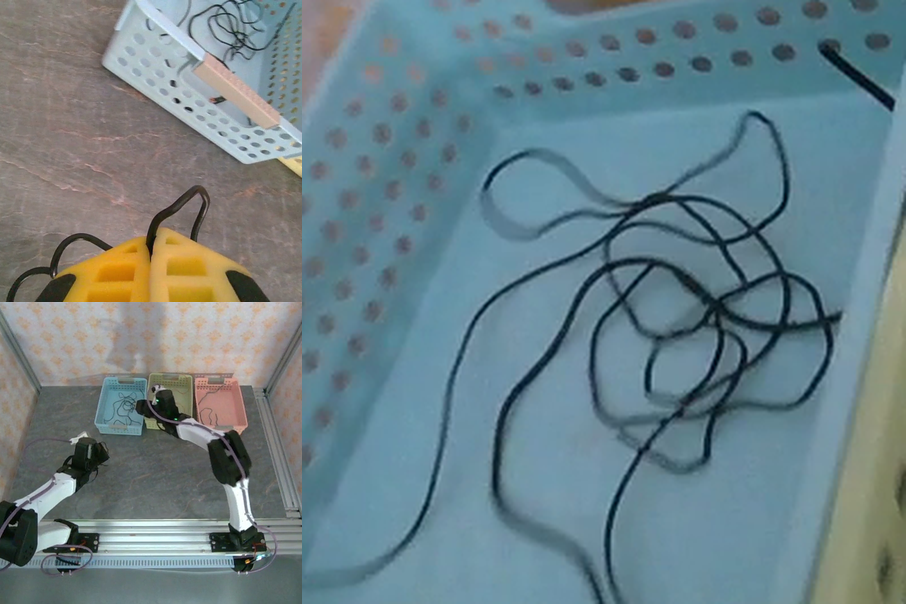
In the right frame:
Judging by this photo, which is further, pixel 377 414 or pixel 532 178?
pixel 532 178

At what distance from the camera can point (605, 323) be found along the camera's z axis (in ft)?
0.980

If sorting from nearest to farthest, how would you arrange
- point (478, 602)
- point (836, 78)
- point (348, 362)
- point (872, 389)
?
point (872, 389)
point (478, 602)
point (836, 78)
point (348, 362)

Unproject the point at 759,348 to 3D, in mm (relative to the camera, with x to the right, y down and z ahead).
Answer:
(45, 14, 265)

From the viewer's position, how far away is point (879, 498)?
0.150 meters

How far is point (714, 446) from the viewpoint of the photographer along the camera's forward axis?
256 mm

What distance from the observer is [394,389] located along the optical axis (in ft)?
1.076

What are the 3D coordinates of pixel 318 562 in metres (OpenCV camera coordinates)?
(-0.100, 0.091, 0.300)

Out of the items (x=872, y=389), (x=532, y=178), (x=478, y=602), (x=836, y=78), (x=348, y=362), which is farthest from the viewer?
(x=532, y=178)

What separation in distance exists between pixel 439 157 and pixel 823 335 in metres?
0.172

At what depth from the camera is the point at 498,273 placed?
336mm

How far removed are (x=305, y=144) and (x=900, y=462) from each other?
0.228m

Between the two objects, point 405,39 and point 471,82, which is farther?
point 471,82

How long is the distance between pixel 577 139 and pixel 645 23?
0.202 feet

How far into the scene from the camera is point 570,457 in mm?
276

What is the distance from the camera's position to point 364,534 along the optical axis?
0.976 ft

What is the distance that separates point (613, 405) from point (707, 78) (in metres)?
0.121

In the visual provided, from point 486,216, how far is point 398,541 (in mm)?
133

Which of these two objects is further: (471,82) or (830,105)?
(471,82)

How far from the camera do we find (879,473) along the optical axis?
15.0cm

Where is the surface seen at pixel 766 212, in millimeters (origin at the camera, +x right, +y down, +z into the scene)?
(51, -28, 291)

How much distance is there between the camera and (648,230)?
0.311m

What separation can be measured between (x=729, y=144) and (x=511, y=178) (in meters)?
0.093
